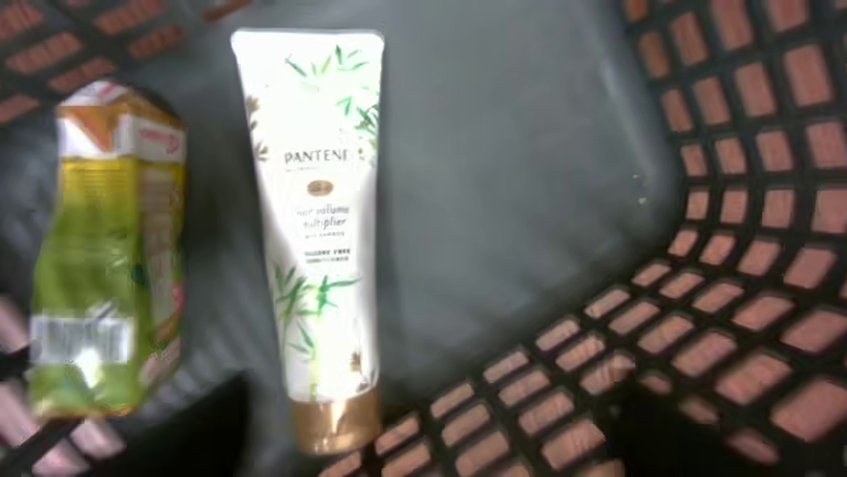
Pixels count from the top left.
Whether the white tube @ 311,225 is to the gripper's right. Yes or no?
No
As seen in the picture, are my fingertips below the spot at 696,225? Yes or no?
Yes
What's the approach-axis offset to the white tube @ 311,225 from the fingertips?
11.6 centimeters
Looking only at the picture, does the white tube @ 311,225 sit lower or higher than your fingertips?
Higher
